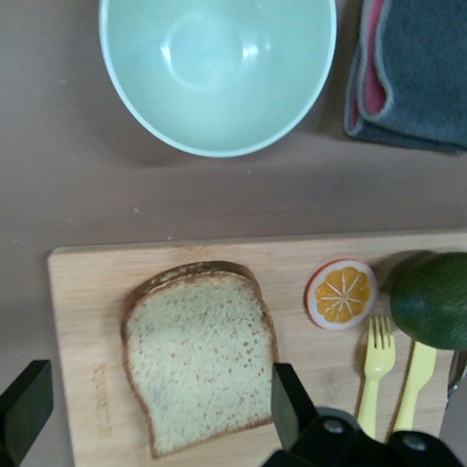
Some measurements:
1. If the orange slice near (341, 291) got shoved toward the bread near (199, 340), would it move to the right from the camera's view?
no
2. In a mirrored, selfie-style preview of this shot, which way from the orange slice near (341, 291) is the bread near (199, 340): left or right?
right
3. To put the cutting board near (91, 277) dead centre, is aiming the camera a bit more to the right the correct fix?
no
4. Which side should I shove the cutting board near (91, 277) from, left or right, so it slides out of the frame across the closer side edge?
right
